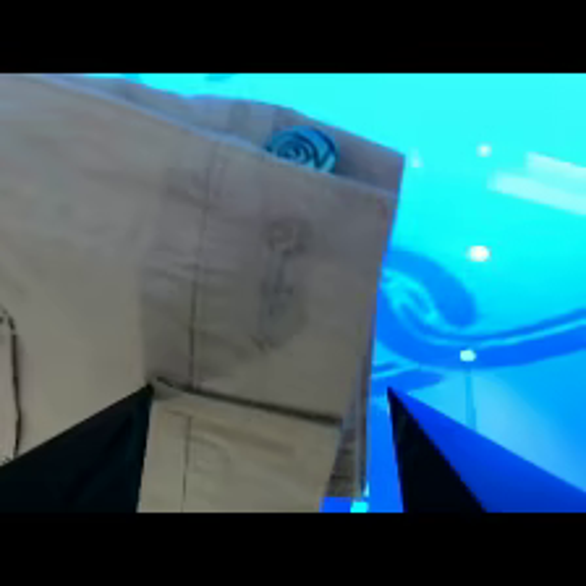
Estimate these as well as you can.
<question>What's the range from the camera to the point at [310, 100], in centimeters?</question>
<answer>16.8 cm</answer>
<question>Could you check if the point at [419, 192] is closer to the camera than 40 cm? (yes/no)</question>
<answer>Yes</answer>
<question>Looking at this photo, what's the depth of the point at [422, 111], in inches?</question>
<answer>6.5 in</answer>
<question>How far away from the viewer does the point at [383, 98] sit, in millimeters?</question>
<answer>164 mm</answer>
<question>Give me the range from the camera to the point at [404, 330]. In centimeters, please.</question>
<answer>22.3 cm</answer>
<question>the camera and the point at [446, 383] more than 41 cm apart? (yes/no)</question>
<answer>No</answer>
